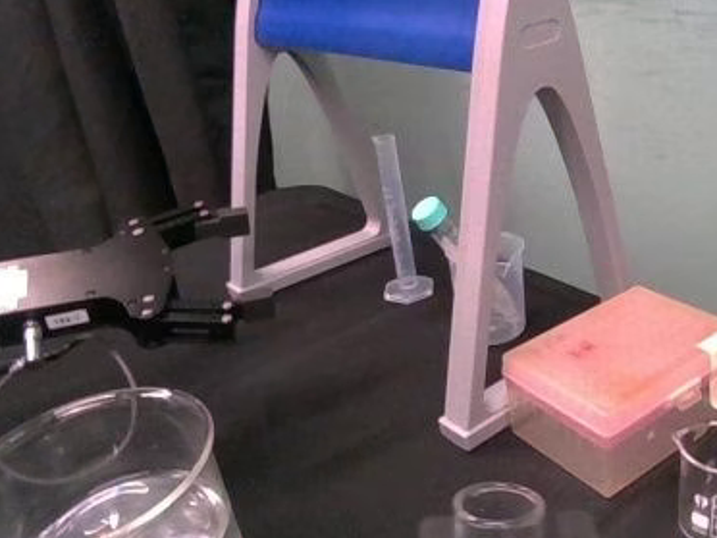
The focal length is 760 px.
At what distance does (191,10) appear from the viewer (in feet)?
3.110

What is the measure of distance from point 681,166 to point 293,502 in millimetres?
570

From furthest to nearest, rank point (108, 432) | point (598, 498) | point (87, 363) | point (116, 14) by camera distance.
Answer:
point (116, 14) → point (87, 363) → point (598, 498) → point (108, 432)

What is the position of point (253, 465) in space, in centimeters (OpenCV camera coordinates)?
(-6.1, 11.7, 46.4)

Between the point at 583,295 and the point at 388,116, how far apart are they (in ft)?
2.389

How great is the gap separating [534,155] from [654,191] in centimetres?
18.4

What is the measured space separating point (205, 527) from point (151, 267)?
19.7cm

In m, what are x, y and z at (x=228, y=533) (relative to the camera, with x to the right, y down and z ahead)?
(-0.050, 0.104, 0.307)

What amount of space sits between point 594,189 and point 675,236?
17.03 inches

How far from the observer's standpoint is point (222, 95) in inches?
39.15

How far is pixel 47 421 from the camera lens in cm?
32.5

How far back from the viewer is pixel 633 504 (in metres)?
0.375

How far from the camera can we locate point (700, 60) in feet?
2.334

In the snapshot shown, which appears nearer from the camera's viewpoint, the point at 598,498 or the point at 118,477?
the point at 118,477

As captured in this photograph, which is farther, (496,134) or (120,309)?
(120,309)

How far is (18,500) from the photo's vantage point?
316mm

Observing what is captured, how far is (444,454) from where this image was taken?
17.32 inches

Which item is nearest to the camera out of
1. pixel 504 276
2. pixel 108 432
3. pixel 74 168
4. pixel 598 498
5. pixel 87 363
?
pixel 108 432

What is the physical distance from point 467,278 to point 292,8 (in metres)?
0.259

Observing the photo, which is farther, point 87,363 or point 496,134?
point 87,363

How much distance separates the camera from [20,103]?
1.137 meters

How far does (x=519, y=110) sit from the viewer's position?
1.282ft

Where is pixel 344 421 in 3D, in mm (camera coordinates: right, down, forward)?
(-8, 96, 486)
